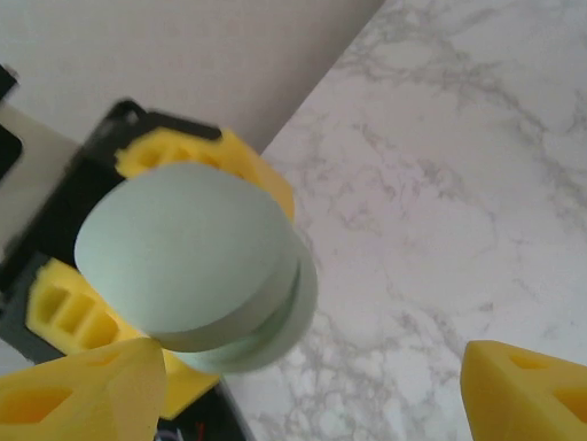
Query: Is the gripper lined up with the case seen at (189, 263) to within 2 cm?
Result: No.
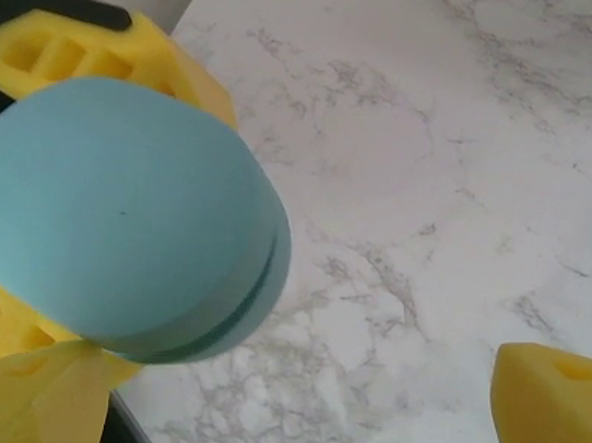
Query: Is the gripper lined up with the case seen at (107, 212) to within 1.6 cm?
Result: No.
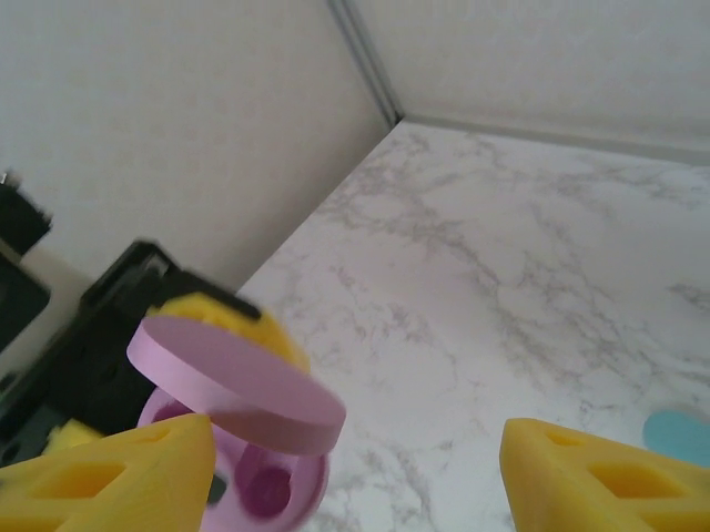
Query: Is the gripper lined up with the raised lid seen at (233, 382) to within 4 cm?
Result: Yes.
